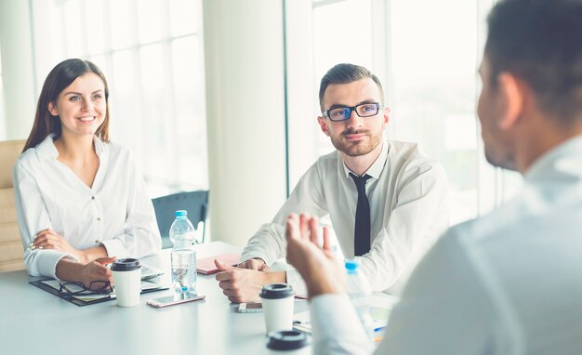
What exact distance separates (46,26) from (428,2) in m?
7.47

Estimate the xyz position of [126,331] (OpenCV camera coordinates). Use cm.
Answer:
(-48, 45, 184)

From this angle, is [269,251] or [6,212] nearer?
[269,251]

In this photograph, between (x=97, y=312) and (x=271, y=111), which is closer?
(x=97, y=312)

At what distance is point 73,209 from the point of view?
2.85 m

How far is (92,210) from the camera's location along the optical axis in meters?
2.88

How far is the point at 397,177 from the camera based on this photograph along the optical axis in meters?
2.54

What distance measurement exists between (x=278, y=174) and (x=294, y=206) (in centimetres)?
181

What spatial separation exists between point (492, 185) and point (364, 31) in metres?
1.78

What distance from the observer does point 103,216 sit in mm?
2916

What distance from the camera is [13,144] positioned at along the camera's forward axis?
326 centimetres

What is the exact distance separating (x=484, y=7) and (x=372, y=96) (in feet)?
3.75

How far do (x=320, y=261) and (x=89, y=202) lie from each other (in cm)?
192

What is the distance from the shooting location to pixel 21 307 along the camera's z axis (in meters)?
2.15

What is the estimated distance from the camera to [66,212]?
2838 millimetres

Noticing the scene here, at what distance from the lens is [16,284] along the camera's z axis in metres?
2.47

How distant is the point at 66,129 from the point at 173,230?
2.49 ft

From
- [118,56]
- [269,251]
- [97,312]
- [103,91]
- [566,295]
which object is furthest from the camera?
[118,56]

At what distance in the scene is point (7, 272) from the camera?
2.71 meters

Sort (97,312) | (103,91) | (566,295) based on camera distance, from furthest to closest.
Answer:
1. (103,91)
2. (97,312)
3. (566,295)

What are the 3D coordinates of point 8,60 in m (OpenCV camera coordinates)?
(-4.46, -1.84, 9.87)

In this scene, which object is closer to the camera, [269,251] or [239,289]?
[239,289]

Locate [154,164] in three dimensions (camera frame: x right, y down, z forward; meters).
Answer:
(-1.87, -0.17, 8.56)
